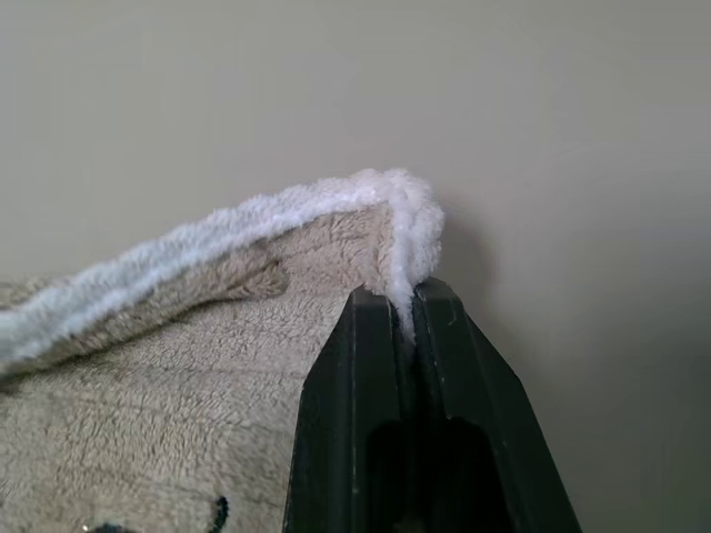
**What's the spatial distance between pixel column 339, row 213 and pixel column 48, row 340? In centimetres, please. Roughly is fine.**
7 centimetres

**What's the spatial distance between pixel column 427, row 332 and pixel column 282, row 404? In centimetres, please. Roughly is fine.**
3 centimetres

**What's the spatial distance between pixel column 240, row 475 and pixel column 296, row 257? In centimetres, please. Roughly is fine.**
5 centimetres

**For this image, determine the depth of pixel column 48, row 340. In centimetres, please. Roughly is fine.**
9 centimetres

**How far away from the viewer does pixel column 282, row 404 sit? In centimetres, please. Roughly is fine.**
9 centimetres

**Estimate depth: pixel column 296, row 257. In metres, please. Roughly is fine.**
0.10 metres

